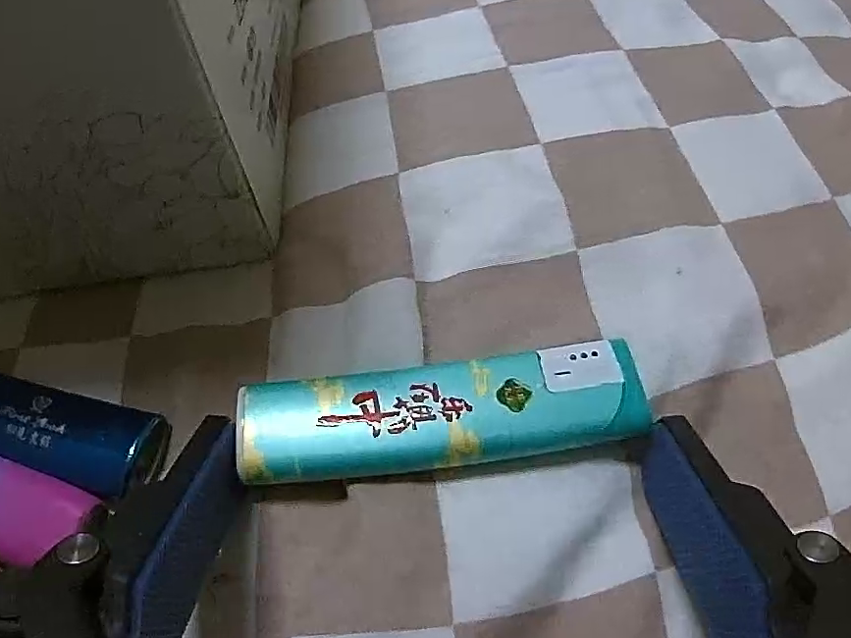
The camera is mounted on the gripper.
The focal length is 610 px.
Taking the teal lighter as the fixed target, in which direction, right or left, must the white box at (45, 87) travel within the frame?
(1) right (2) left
1
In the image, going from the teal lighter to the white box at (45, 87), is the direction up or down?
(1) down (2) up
2
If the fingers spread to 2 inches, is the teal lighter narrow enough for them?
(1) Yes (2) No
1
